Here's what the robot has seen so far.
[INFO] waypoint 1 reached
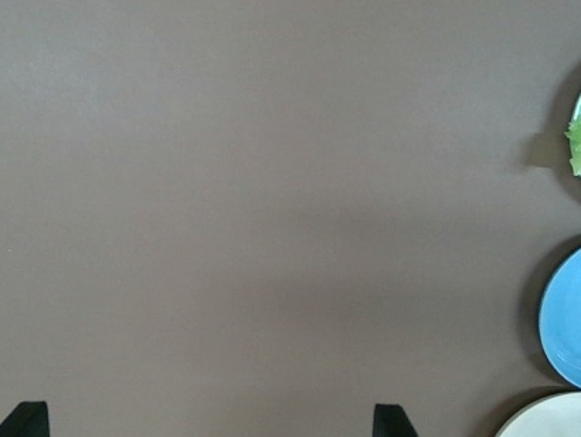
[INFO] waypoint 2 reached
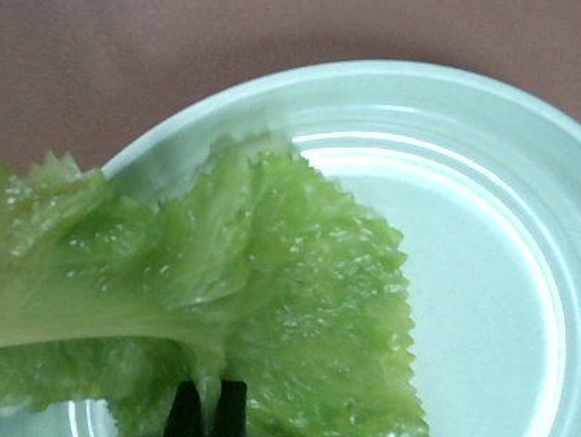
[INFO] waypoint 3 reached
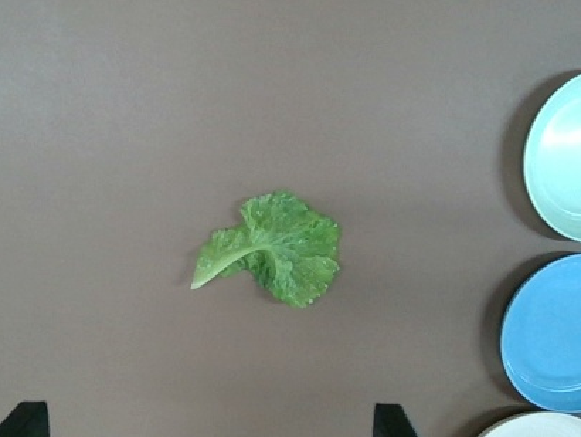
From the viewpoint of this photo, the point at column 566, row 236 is 25.8in away.
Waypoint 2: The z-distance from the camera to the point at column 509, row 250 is 6.6in.
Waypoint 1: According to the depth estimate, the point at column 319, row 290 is 25.6in from the camera.
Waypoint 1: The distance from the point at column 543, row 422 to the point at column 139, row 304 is 20.3in.
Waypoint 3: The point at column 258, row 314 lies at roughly 24.9in from the camera.
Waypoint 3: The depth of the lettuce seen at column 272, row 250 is 23.6in.
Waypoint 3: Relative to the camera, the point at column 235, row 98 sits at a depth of 23.4in.
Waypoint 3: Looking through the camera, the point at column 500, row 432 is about 27.1in away.
